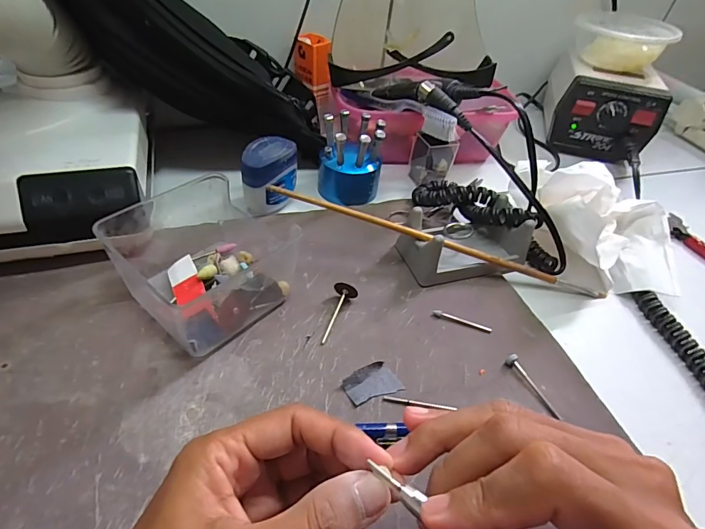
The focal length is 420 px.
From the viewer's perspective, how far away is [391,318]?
302 mm

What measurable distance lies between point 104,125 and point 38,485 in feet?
0.842

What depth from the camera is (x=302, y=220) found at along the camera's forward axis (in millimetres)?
371

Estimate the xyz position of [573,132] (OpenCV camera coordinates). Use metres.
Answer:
(0.252, -0.151, 0.494)

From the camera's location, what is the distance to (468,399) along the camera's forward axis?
26.0 cm

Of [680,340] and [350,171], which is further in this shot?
[350,171]

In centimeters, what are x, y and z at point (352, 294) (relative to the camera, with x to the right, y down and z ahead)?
(-0.1, 2.2, 30.2)

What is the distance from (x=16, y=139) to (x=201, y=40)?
16.0 cm

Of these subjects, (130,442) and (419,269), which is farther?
(419,269)

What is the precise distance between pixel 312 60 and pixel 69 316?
0.331 m

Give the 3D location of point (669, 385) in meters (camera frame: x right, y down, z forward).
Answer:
(0.212, 0.082, 0.291)

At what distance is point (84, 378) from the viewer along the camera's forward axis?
241 mm

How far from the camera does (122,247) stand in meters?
0.271

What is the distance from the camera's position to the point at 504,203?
14.04 inches

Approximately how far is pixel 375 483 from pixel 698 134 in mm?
636

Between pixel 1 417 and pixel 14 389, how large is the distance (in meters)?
0.017

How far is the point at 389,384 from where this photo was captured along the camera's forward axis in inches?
10.34

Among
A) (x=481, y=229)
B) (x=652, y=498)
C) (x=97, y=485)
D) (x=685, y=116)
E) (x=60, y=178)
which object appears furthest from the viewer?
(x=685, y=116)

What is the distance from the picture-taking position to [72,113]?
1.094 ft

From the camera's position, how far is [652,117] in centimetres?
45.8

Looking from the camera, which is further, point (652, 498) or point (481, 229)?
point (481, 229)

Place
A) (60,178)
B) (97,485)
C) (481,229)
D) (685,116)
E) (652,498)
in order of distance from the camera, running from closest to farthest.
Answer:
(652,498) → (97,485) → (60,178) → (481,229) → (685,116)

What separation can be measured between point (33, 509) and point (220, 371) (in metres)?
0.108
